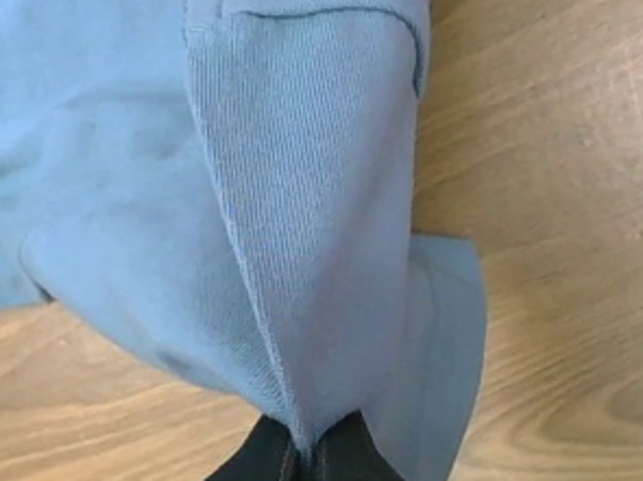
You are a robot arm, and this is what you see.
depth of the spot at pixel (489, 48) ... 25 centimetres.
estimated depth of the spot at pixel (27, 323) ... 31 centimetres.
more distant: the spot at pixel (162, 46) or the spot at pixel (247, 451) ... The spot at pixel (162, 46).
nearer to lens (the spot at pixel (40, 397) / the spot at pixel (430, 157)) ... The spot at pixel (430, 157).
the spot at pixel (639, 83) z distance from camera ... 24 centimetres.
